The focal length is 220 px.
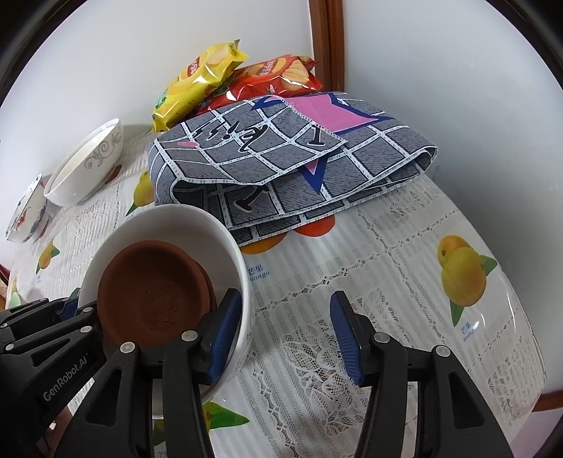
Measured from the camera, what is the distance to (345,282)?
5.70 inches

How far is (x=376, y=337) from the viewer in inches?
2.89

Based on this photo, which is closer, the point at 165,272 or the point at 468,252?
the point at 165,272

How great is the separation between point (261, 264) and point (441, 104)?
339 mm

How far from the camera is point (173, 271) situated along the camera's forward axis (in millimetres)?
113

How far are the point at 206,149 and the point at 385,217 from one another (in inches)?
6.92

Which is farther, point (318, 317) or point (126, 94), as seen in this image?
point (126, 94)

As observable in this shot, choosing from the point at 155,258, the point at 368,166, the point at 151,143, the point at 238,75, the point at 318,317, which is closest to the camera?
the point at 155,258

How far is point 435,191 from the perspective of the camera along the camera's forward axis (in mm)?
179

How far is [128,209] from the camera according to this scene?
0.696 feet

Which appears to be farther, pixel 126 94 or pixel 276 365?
pixel 126 94

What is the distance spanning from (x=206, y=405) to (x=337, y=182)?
194mm

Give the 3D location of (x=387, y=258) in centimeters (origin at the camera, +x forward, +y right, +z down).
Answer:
(15.1, 7.6, 1.3)

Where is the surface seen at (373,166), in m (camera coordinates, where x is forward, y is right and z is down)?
(0.162, 0.072, -0.061)

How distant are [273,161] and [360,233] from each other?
9.2 cm

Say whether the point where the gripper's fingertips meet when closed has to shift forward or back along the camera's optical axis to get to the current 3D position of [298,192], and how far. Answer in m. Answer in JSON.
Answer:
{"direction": "forward", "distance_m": 0.040}

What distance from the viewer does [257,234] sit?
16.2cm

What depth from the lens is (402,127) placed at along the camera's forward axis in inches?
6.63

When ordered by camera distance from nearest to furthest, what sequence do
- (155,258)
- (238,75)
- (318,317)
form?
(155,258), (318,317), (238,75)

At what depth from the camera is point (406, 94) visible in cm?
26.5

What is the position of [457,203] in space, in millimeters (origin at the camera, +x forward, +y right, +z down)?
(273, 282, -61)

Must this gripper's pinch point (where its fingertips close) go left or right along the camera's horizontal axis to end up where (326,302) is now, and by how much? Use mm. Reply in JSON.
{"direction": "right", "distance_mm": 26}

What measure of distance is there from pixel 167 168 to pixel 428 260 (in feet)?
0.69

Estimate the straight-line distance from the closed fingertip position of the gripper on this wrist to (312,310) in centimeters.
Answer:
2.1

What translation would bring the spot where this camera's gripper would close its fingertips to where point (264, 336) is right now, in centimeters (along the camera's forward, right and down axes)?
(0.2, -1.5, 2.5)

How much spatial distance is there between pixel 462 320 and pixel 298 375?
0.420 feet

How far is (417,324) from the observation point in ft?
0.40
